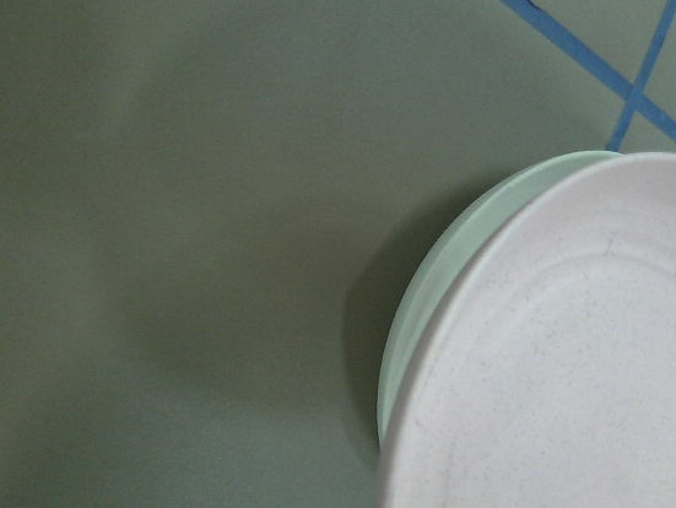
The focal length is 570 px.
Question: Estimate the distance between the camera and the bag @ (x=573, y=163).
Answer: I can't see the bag here.

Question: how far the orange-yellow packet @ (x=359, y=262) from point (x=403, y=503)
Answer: The camera can't see the orange-yellow packet from here.

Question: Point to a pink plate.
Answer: (x=579, y=389)

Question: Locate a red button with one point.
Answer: This image doesn't seem to have a red button in it.

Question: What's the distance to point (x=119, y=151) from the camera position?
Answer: Close to 20.6 cm.

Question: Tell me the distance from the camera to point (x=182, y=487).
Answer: Estimated at 24.7 cm.

